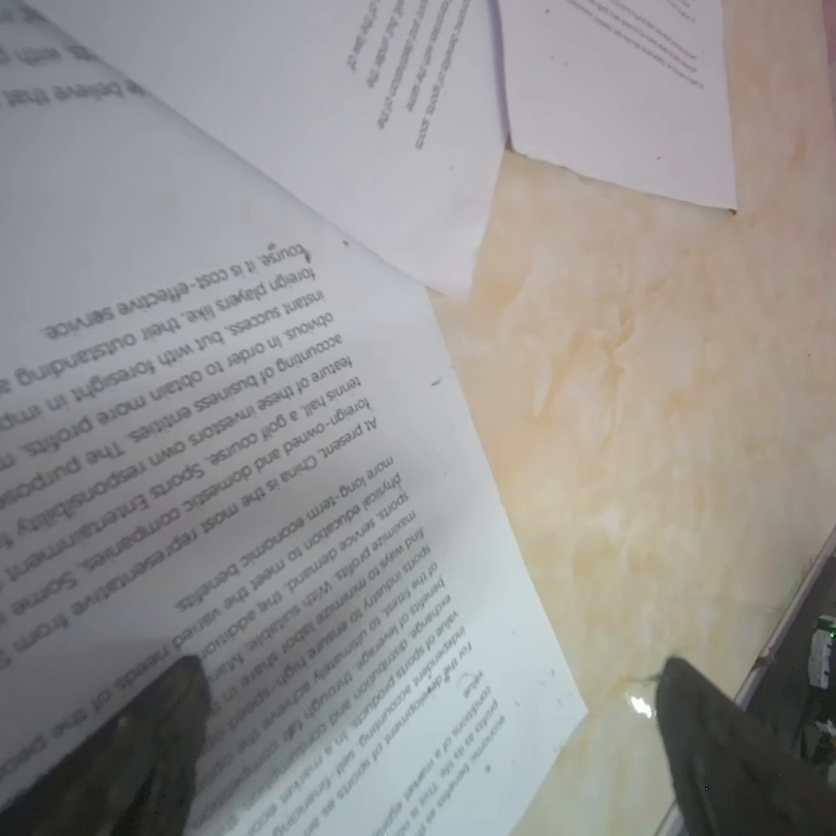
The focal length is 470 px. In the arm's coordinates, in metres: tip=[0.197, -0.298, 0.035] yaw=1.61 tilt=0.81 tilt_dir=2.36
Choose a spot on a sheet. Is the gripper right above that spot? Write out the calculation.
Sheet: at (125, 442)
Going straight down, the gripper lands at: (348, 637)
Gap right in the image ≈ -0.049 m
Gap up in the image ≈ 0.047 m
Image right, in the arm's axes = (cos(yaw), sin(yaw)) = (cos(1.61), sin(1.61)) = (-0.039, 0.999)
Image up, in the arm's axes = (-sin(yaw), cos(yaw)) = (-0.999, -0.039)
Move = gap right × image right + gap up × image up = -0.049 × (-0.039, 0.999) + 0.047 × (-0.999, -0.039) = (-0.045, -0.051) m
Target = tip + move = (0.197, -0.298) + (-0.045, -0.051) = (0.152, -0.349) m
Length of the move = √((-0.045)² + (-0.051)²) = 0.068 m
Lined up (within 0.02 m)? 0.068 ≥ 0.02, so no
